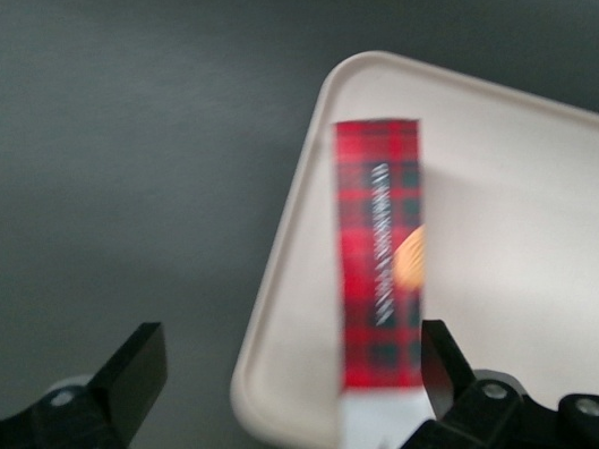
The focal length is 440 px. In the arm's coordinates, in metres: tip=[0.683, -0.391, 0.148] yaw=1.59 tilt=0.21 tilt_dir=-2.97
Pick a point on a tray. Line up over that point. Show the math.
Tray: pixel (554, 198)
Spot straight below the gripper: (310, 268)
Offset right in the image ≈ 0.165 m
Offset up in the image ≈ 0.045 m
Image right, in the arm's axes = (cos(yaw), sin(yaw)) = (cos(1.59), sin(1.59)) = (-0.019, 1.000)
Image up, in the arm's axes = (-sin(yaw), cos(yaw)) = (-1.000, -0.019)
Move = offset right · image right + offset up · image up = 0.165 · (-0.019, 1.000) + 0.045 · (-1.000, -0.019) = (-0.048, 0.164) m
New position = tip + move = (0.683, -0.391) + (-0.048, 0.164) = (0.635, -0.227) m
Length of the move = √((-0.048)² + 0.164²) = 0.171 m
Lined up to begin with (within 0.02 m)? 0.171 ≥ 0.02, so no
